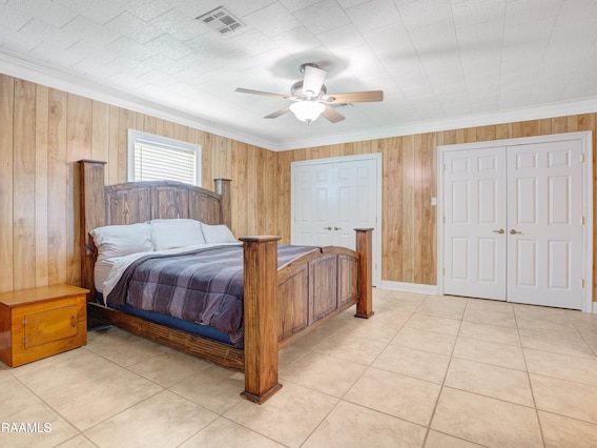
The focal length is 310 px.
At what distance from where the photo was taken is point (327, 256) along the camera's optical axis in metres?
2.93

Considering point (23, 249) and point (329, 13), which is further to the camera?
point (23, 249)

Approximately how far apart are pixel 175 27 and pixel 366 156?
11.7 ft

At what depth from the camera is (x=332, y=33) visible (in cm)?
240

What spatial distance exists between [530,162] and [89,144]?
211 inches

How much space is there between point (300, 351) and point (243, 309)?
3.05 feet

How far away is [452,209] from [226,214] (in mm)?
3381

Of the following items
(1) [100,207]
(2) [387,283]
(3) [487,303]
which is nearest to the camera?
(1) [100,207]

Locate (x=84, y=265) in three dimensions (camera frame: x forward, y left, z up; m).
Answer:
(3.24, 2.22, -0.43)

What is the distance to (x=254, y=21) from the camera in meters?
2.27

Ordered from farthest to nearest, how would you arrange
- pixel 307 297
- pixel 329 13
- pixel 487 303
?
pixel 487 303 → pixel 307 297 → pixel 329 13

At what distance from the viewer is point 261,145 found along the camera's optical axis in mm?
5790

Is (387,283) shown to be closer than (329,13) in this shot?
No

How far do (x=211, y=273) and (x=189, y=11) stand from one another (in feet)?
6.00

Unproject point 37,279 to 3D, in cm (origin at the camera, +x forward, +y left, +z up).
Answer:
(297, 248, -53)

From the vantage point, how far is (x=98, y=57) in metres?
2.78

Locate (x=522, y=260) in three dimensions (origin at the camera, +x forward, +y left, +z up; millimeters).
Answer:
(4227, -2988, -484)

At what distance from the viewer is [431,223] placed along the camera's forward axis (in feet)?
15.6

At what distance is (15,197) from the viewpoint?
2817 mm

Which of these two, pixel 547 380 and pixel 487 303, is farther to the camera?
pixel 487 303

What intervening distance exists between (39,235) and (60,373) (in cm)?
142

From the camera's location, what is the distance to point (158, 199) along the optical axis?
3.93 meters

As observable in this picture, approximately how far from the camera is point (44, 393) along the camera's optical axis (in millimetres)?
2008
